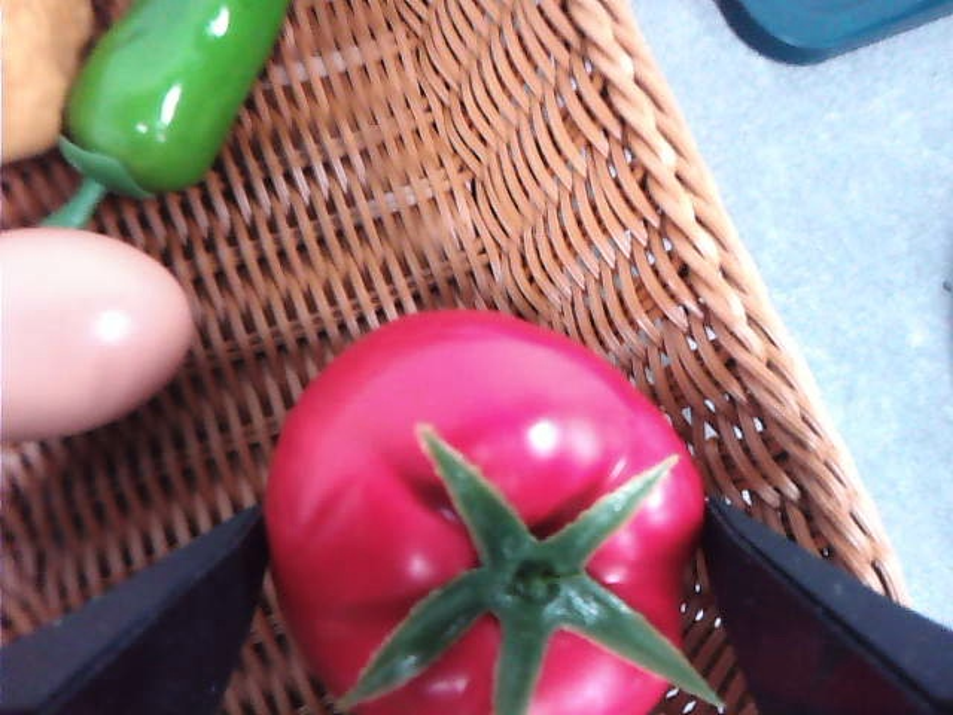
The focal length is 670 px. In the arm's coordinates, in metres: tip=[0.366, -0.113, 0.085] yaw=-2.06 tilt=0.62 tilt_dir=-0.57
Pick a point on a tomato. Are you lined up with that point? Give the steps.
Tomato: pixel (368, 535)
Where the gripper would land, going straight down: (493, 520)
Offset right in the image ≈ -0.020 m
Offset up in the image ≈ -0.003 m
Image right, in the arm's axes = (cos(yaw), sin(yaw)) = (cos(-2.06), sin(-2.06)) = (-0.470, -0.883)
Image up, in the arm's axes = (-sin(yaw), cos(yaw)) = (0.883, -0.470)
Move = offset right × image right + offset up × image up = -0.020 × (-0.470, -0.883) + (-0.003) × (0.883, -0.470) = (0.007, 0.019) m
Target = tip + move = (0.366, -0.113) + (0.007, 0.019) = (0.373, -0.094) m
Length of the move = √(0.007² + 0.019²) = 0.02025 m
Lined up (within 0.02 m)? 0.02025 ≥ 0.02, so no
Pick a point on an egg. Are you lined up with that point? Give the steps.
Egg: pixel (97, 328)
Where the gripper would land, going straight down: (493, 520)
Offset right in the image ≈ -0.078 m
Offset up in the image ≈ 0.039 m
Image right, in the arm's axes = (cos(yaw), sin(yaw)) = (cos(-2.06), sin(-2.06)) = (-0.470, -0.883)
Image up, in the arm's axes = (-sin(yaw), cos(yaw)) = (0.883, -0.470)
Move = offset right × image right + offset up × image up = -0.078 × (-0.470, -0.883) + 0.039 × (0.883, -0.470) = (0.071, 0.051) m
Target = tip + move = (0.366, -0.113) + (0.071, 0.051) = (0.437, -0.062) m
Length of the move = √(0.071² + 0.051²) = 0.087 m
Lined up (within 0.02 m)? 0.087 ≥ 0.02, so no
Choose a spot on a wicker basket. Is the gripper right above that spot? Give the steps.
Wicker basket: pixel (432, 152)
Where the gripper would land, going straight down: (493, 520)
Offset right in the image ≈ -0.013 m
Offset up in the image ≈ 0.101 m
Image right, in the arm's axes = (cos(yaw), sin(yaw)) = (cos(-2.06), sin(-2.06)) = (-0.470, -0.883)
Image up, in the arm's axes = (-sin(yaw), cos(yaw)) = (0.883, -0.470)
Move = offset right × image right + offset up × image up = -0.013 × (-0.470, -0.883) + 0.101 × (0.883, -0.470) = (0.095, -0.036) m
Target = tip + move = (0.366, -0.113) + (0.095, -0.036) = (0.461, -0.149) m
Length of the move = √(0.095² + (-0.036)²) = 0.102 m
Lined up (within 0.02 m)? 0.102 ≥ 0.02, so no
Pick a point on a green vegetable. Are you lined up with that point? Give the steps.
Green vegetable: pixel (160, 90)
Where the gripper would land, going straight down: (493, 520)
Offset right in the image ≈ -0.073 m
Offset up in the image ≈ 0.095 m
Image right, in the arm's axes = (cos(yaw), sin(yaw)) = (cos(-2.06), sin(-2.06)) = (-0.470, -0.883)
Image up, in the arm's axes = (-sin(yaw), cos(yaw)) = (0.883, -0.470)
Move = offset right × image right + offset up × image up = -0.073 × (-0.470, -0.883) + 0.095 × (0.883, -0.470) = (0.118, 0.020) m
Target = tip + move = (0.366, -0.113) + (0.118, 0.020) = (0.484, -0.093) m
Length of the move = √(0.118² + 0.020²) = 0.120 m
Lined up (within 0.02 m)? 0.120 ≥ 0.02, so no
